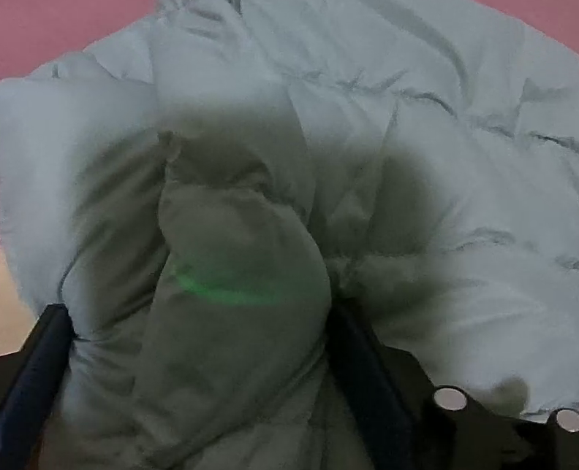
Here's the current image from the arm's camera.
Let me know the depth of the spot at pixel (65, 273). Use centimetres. ~9.8 cm.
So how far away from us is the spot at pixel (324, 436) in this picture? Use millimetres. ~107 mm.
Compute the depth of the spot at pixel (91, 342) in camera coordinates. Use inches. ~3.8 in.
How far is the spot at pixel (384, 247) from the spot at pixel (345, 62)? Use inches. ~2.8 in.
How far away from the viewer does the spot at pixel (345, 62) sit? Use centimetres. ~16.0 cm.
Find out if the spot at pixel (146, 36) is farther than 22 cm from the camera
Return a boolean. False
